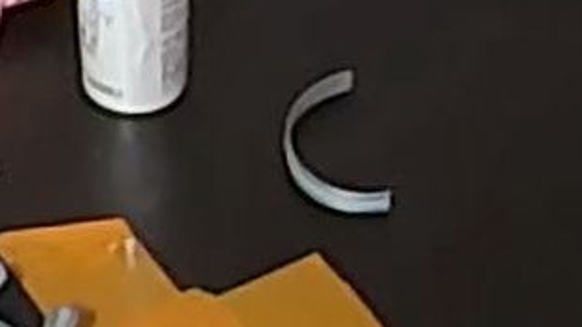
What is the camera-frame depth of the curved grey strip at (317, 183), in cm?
55.0
